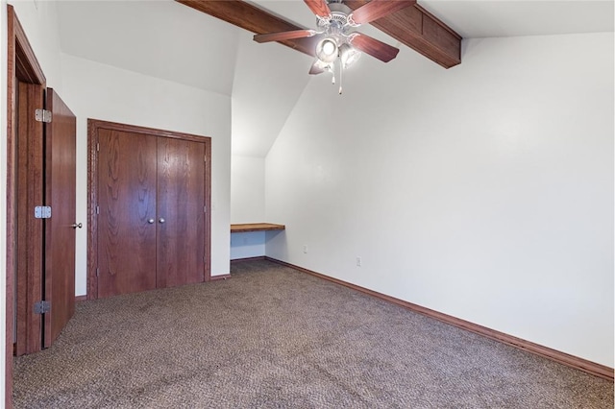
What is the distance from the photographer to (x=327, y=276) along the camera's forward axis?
14.8 feet

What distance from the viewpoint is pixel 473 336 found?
9.01ft

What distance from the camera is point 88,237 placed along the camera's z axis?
346 cm

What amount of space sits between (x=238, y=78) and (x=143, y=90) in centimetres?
116

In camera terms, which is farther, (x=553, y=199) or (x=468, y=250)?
(x=468, y=250)

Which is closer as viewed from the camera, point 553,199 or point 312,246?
point 553,199

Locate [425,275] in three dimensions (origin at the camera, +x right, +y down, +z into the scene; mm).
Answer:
(1230, 738, 3287)

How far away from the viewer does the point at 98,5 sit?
2.98 metres

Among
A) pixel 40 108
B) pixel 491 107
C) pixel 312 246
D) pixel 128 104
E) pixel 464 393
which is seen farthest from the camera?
pixel 312 246

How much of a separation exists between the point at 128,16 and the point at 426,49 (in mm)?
2877

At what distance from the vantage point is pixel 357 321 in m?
3.04

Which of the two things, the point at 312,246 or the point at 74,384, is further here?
the point at 312,246

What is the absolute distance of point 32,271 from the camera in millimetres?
2299

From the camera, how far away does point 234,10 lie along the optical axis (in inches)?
106

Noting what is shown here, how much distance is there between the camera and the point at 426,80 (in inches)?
128

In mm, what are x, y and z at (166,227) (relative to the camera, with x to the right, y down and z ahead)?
(-1775, 285, 3969)

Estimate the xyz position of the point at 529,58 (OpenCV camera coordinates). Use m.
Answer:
(1.77, -1.17, 2.51)

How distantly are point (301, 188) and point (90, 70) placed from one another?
3.02m

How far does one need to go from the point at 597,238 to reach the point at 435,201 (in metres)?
1.25

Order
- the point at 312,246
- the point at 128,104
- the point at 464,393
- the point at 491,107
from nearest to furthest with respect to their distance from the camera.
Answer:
the point at 464,393, the point at 491,107, the point at 128,104, the point at 312,246

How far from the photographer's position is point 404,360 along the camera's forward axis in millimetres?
2309

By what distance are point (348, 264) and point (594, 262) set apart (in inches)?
98.2

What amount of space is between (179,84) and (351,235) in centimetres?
292
